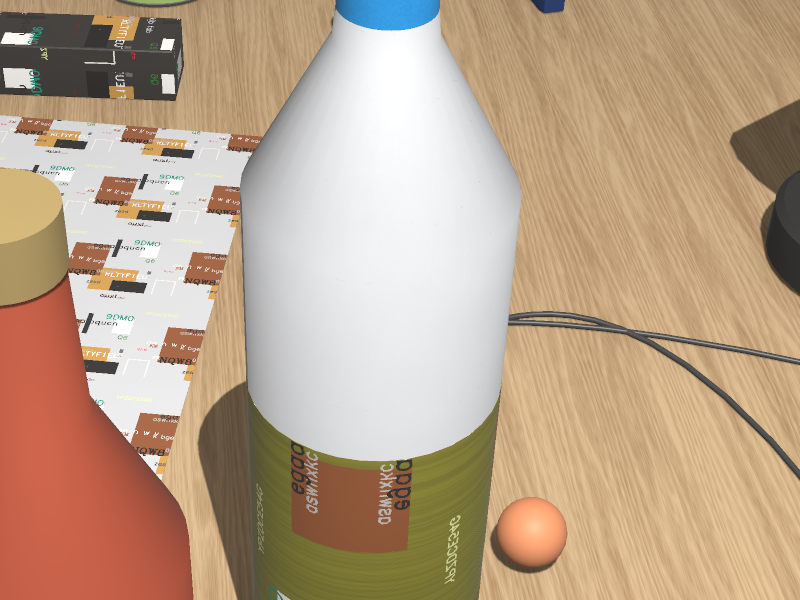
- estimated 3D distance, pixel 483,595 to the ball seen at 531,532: 0.03 meters
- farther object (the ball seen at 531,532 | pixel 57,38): pixel 57,38
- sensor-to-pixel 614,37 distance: 1.03 meters
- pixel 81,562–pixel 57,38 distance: 0.61 meters
